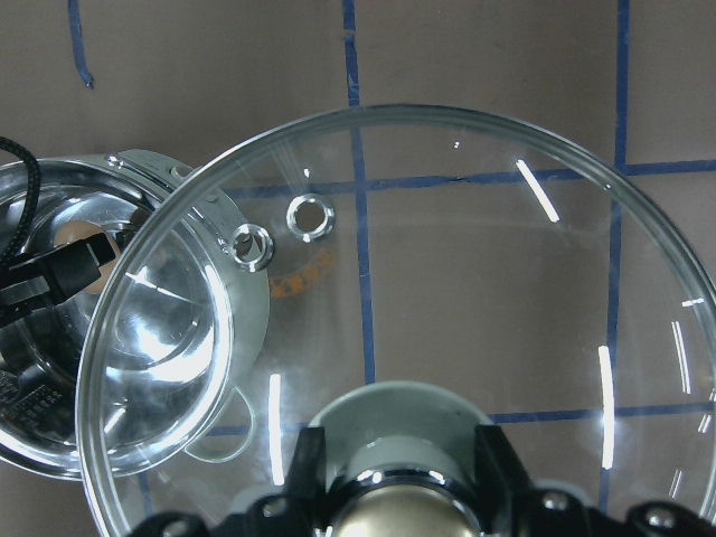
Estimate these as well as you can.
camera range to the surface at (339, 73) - 0.460 m
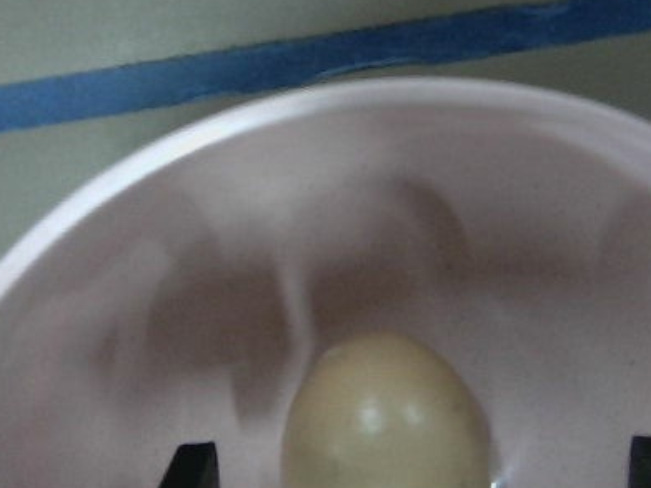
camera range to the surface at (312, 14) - 0.159 m
